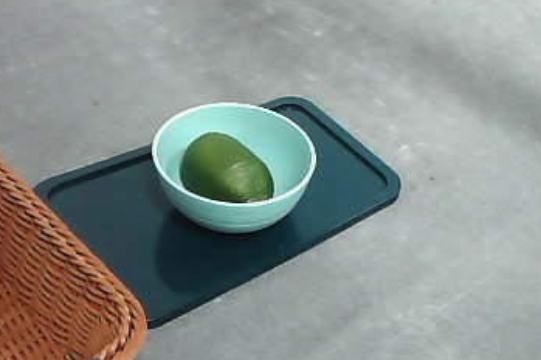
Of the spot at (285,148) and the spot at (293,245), the spot at (293,245) is lower.
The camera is 407 mm above the tabletop.
